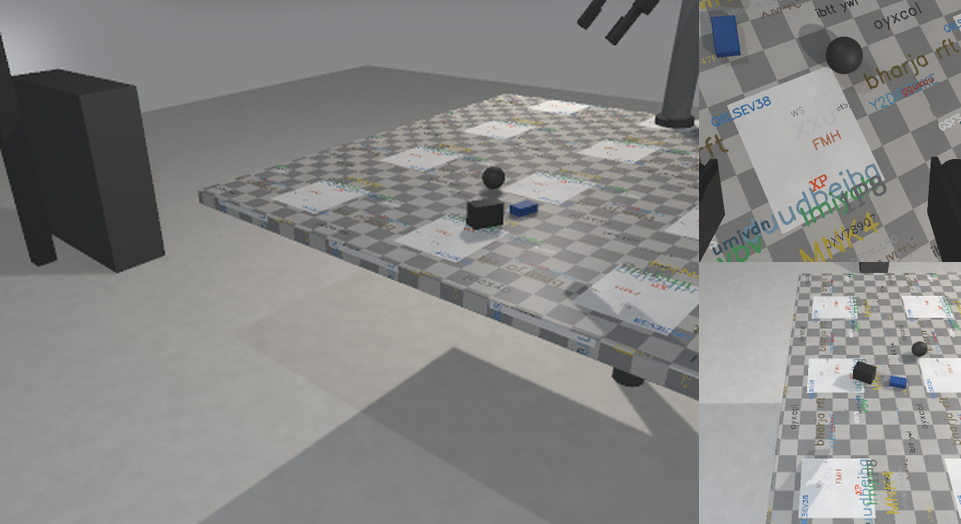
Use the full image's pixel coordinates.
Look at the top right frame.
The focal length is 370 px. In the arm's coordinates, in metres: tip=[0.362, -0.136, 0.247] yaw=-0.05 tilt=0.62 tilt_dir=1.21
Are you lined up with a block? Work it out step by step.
Block: at (726, 36)
Where the gripper would land if lowered straight down: (788, 191)
Gap right in the image ~ -0.075 m
Gap up in the image ~ 0.163 m
Image right, in the arm's axes = (cos(yaw), sin(yaw)) = (cos(-0.05), sin(-0.05)) = (0.999, -0.050)
Image up, in the arm's axes = (-sin(yaw), cos(yaw)) = (0.050, 0.999)
Move = gap right * image right + gap up * image up = -0.075 * (0.999, -0.050) + 0.163 * (0.050, 0.999) = (-0.067, 0.167) m
Goal = tip + move = (0.362, -0.136) + (-0.067, 0.167) = (0.295, 0.031) m
Distance to move = sqrt((-0.067)**2 + 0.167**2) = 0.180 m
Lined up (within 0.02 m)? 0.180 >= 0.02, so no
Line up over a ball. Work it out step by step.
Ball: at (843, 54)
Where the gripper would land if lowered straight down: (788, 191)
Gap right in the image ~ 0.051 m
Gap up in the image ~ 0.143 m
Image right, in the arm's axes = (cos(yaw), sin(yaw)) = (cos(-0.05), sin(-0.05)) = (0.999, -0.050)
Image up, in the arm's axes = (-sin(yaw), cos(yaw)) = (0.050, 0.999)
Move = gap right * image right + gap up * image up = 0.051 * (0.999, -0.050) + 0.143 * (0.050, 0.999) = (0.058, 0.140) m
Goal = tip + move = (0.362, -0.136) + (0.058, 0.140) = (0.420, 0.004) m
Distance to move = sqrt(0.058**2 + 0.140**2) = 0.152 m
Lined up already (within 0.02 m)? 0.152 >= 0.02, so no
